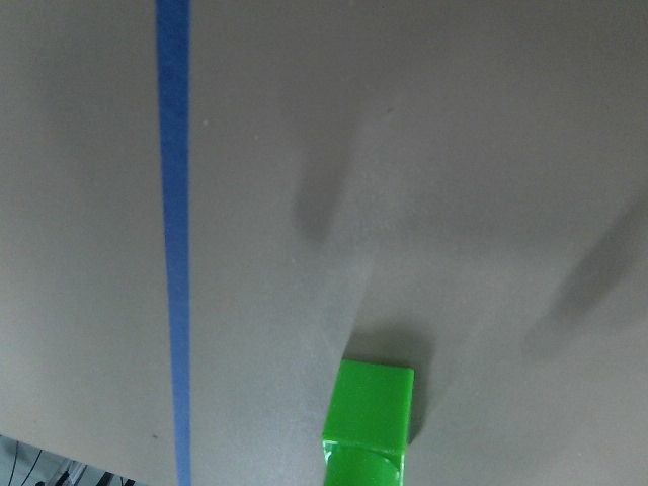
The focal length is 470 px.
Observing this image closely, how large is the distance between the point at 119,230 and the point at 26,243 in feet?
0.171

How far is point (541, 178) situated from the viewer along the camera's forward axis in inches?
5.23

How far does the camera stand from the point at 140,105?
14.8cm

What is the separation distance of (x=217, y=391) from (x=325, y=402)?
0.058m

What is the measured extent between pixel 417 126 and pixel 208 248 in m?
0.093

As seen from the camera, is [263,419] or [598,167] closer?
[598,167]

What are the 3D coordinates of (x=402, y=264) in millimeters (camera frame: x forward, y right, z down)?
(163, 27, 8)

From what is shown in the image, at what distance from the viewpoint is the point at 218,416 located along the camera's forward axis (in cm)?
25.9

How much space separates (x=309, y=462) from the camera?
0.877ft

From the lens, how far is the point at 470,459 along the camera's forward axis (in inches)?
9.01

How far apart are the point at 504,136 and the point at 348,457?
4.86 inches

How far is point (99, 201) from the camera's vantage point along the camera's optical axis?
0.177 meters

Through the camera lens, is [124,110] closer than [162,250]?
Yes

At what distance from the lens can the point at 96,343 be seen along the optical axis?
240 millimetres

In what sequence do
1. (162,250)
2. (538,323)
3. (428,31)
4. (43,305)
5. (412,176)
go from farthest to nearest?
1. (43,305)
2. (162,250)
3. (538,323)
4. (412,176)
5. (428,31)

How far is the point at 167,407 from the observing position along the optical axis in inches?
10.44

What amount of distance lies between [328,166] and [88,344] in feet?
0.575

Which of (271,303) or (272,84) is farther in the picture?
(271,303)

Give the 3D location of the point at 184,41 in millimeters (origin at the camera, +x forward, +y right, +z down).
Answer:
(132, -39, -56)

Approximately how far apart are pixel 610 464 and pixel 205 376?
7.56 inches

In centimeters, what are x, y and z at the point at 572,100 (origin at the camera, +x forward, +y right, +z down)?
(11.8, 6.3, -3.6)

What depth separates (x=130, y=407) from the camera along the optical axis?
27.5 centimetres

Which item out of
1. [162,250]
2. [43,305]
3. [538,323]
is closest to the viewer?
[538,323]
